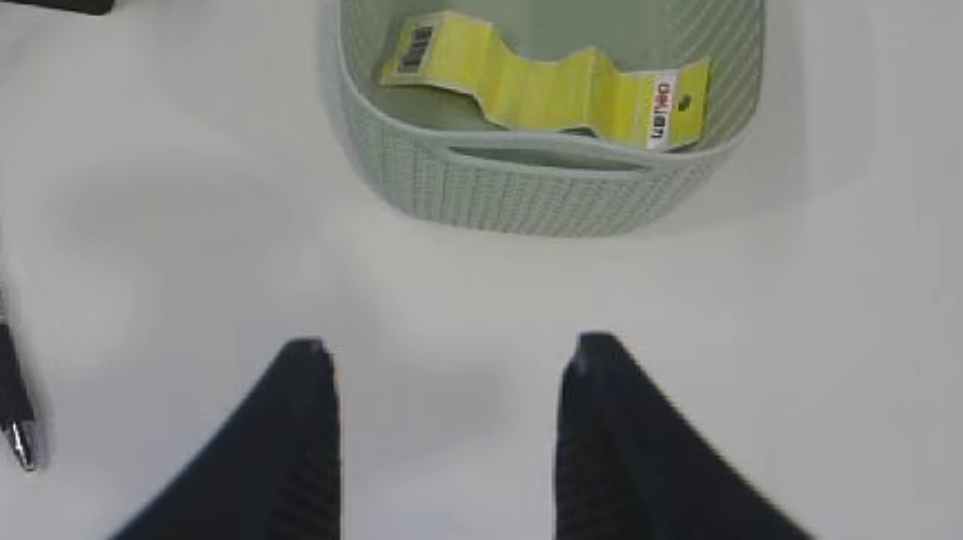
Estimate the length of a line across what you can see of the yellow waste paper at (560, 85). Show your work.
Actual size ~ 13.1 cm
Edge pixels: (394, 53), (704, 113)
Size in pixels = sqrt((704 - 394)**2 + (113 - 53)**2) = 316 px
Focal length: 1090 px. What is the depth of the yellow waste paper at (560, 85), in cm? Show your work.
Distance = focal length * actual size / size in pixels = 1090 * 13.1 / 316 = 45.2 cm
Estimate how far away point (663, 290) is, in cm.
43.0
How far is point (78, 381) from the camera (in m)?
0.393
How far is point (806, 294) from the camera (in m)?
0.433
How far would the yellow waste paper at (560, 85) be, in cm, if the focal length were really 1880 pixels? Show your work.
Distance = focal length * actual size / size in pixels = 1880 * 13.1 / 316 = 77.9 cm
